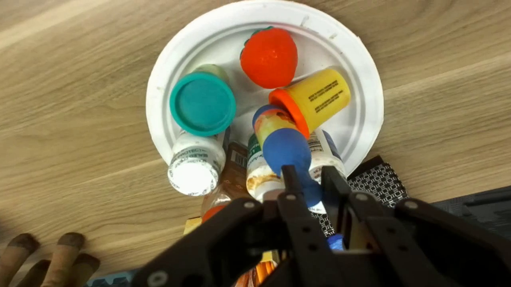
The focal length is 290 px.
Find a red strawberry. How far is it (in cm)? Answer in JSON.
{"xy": [270, 57], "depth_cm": 21.8}
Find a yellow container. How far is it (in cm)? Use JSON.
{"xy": [325, 97], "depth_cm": 23.0}
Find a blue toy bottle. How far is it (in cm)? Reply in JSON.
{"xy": [287, 149], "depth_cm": 18.8}
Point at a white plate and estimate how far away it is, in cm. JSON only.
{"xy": [159, 95], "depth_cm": 25.9}
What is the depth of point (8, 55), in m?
0.261
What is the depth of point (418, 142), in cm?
31.1
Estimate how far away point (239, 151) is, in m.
0.293
